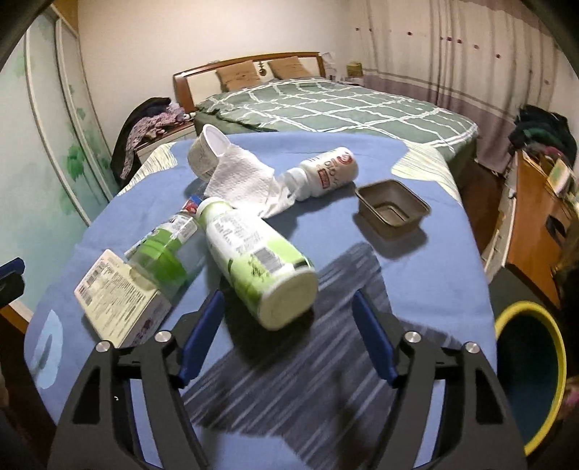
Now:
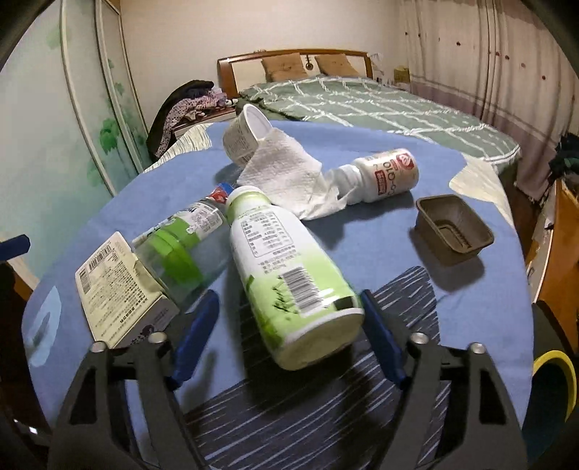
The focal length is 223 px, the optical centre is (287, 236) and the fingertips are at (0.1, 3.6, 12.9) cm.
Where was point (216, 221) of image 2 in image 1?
[192, 227]
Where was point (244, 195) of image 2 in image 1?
[211, 205]
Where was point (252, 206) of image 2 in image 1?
[220, 212]
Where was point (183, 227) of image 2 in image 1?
[167, 235]
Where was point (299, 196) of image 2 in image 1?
[257, 200]
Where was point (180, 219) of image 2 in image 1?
[163, 230]
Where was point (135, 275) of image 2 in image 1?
[132, 280]
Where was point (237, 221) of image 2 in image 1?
[211, 225]
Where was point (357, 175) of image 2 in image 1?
[303, 176]
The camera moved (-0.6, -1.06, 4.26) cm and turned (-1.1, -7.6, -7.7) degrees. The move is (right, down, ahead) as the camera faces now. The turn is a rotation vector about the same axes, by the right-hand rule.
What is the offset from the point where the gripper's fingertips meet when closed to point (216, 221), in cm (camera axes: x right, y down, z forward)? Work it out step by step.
Same point in image 1: (192, 227)
Lens distortion: too large to triangulate
Estimated depth ≈ 16.1 cm
Right of the camera ≈ -5.3 cm
Down from the camera ≈ -1.1 cm
From the fingertips = (right, down, depth) - fingertips = (-5.3, -1.1, 16.1) - (0.1, 3.6, 12.9) = (-5.4, -4.7, 3.2) cm
Between the fingers? no
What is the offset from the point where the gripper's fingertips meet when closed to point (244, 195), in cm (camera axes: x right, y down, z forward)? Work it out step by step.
Same point in image 1: (211, 205)
Lens distortion: small
With the camera's turn undone = (211, 205) rotated by (1.1, 7.6, 7.7) degrees = (247, 194)
Parallax in x = 247 - 244 = 3 px, too small to triangulate
Estimated depth ≈ 18.2 cm
Right of the camera = (x - centre x) × depth / focal length = (244 - 287) × 18.2 / 223 = -3.5 cm
Down from the camera = (y - centre y) × depth / focal length = (195 - 236) × 18.2 / 223 = -3.3 cm
From the fingertips = (right, down, depth) - fingertips = (-3.5, -3.3, 18.2) - (0.1, 3.6, 12.9) = (-3.6, -6.9, 5.3) cm
Between the fingers? no
